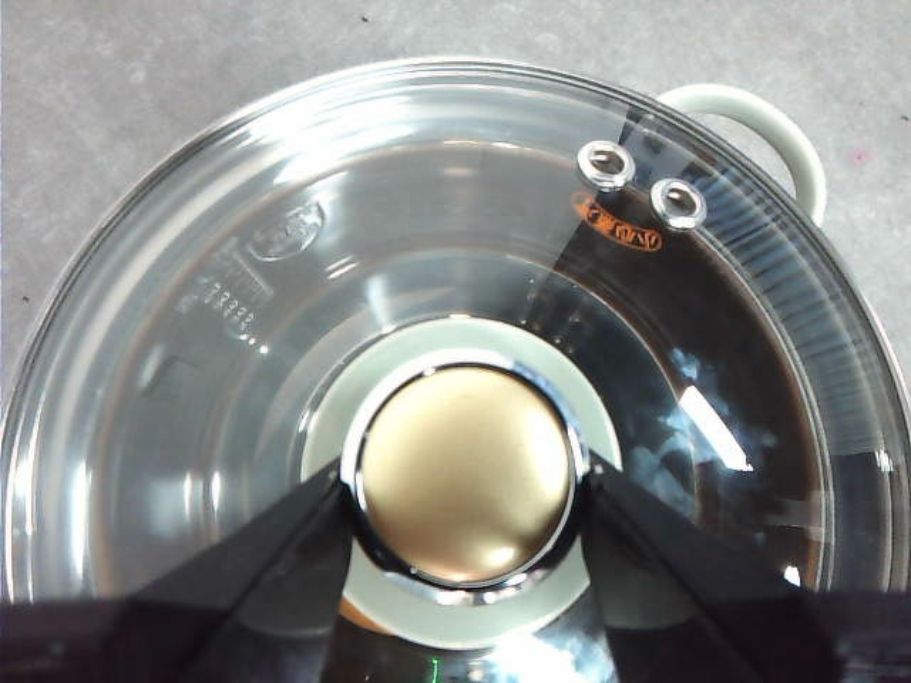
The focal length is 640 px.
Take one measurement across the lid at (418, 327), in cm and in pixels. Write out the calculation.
Physical size ≈ 20.8 cm
Edges: (39, 333), (872, 322)
Size in pixels = √((872 - 39)² + (333 - 322)²) = 833 px
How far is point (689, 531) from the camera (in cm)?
9.6
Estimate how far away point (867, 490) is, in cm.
16.8
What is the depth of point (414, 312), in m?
0.18
